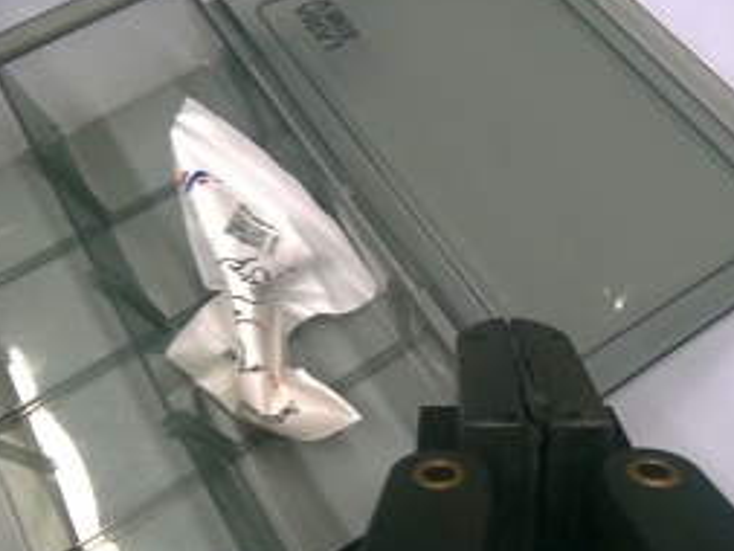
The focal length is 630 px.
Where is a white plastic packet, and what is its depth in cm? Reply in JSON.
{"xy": [279, 262], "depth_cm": 18.0}
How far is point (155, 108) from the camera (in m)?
0.233
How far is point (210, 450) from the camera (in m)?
0.184
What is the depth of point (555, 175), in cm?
22.0
